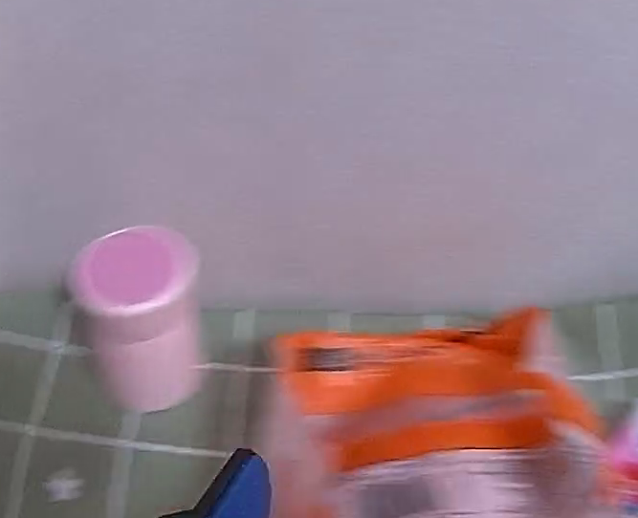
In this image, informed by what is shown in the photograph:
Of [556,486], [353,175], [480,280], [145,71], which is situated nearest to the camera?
[556,486]

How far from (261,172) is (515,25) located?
11.7 cm

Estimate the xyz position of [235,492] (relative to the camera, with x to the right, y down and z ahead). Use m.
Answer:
(-0.017, 0.041, 0.101)

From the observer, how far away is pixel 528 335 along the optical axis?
23.6 cm

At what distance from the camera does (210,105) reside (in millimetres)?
225

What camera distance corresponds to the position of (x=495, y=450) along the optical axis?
0.671ft

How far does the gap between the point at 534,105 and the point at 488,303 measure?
4.47 inches

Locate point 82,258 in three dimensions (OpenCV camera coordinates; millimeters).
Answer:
(-98, -2, 230)

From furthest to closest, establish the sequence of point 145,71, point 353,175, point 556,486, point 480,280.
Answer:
point 480,280, point 353,175, point 145,71, point 556,486

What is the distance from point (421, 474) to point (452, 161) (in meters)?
0.128

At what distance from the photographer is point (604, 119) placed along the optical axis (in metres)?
0.224

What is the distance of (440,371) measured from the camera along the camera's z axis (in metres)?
0.235

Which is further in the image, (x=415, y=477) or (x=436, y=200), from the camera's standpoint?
(x=436, y=200)

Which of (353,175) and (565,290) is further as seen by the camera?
(565,290)

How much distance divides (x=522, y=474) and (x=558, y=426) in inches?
0.89

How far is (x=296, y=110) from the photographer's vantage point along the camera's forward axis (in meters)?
0.227

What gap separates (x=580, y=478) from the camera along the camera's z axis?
0.607 ft

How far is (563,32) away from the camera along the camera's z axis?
0.200 m

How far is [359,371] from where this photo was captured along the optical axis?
0.780 feet

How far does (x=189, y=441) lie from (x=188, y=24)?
16.6 cm

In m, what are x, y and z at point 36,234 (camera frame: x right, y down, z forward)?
(-0.139, -0.014, 0.264)

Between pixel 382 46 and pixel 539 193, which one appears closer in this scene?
pixel 382 46

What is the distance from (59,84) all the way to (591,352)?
282 millimetres
